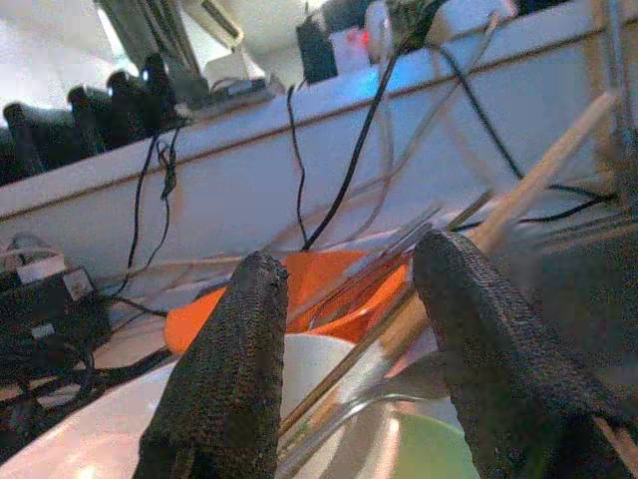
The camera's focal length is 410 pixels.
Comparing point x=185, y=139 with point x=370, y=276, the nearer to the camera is point x=370, y=276.
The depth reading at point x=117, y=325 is fifty-four centimetres.
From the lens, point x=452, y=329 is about eight centimetres away.
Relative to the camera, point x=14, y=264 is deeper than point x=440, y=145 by eight centimetres.
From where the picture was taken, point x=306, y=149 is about forty-nine centimetres away.
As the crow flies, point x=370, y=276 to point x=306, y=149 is twenty-two centimetres.
